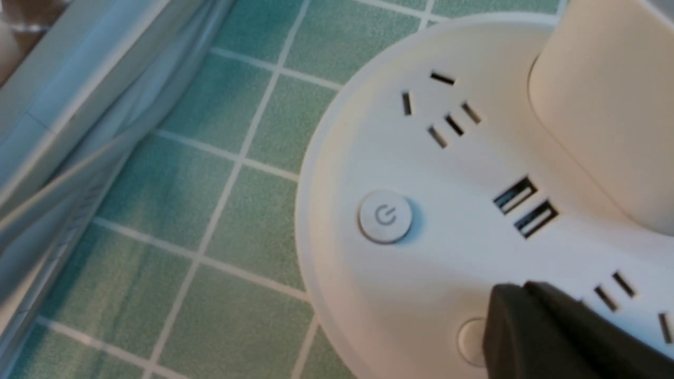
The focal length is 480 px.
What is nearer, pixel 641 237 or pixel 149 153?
pixel 641 237

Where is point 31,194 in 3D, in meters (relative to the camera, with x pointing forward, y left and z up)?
(0.154, 0.098, 0.000)

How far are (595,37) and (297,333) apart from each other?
118 millimetres

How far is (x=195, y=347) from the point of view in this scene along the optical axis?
0.16 m

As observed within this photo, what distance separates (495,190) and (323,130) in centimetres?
5.2

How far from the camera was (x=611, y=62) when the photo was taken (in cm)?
10.3

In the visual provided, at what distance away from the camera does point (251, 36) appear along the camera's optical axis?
0.18 m

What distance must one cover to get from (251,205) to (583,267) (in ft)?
0.34

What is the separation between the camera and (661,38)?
0.09 metres

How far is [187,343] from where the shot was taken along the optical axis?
15.8cm

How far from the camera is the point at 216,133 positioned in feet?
0.58

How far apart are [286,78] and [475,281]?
0.334ft

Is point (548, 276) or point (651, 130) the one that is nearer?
point (651, 130)

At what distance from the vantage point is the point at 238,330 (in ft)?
0.52

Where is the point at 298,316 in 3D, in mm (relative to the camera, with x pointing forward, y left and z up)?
(158, 13, -40)

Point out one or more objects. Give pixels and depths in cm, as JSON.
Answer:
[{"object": "power button", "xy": [385, 216], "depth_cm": 13.1}, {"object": "half-hidden button", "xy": [468, 342], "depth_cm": 12.3}]

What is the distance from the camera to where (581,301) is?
0.12 m

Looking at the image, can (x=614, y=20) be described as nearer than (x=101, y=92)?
Yes
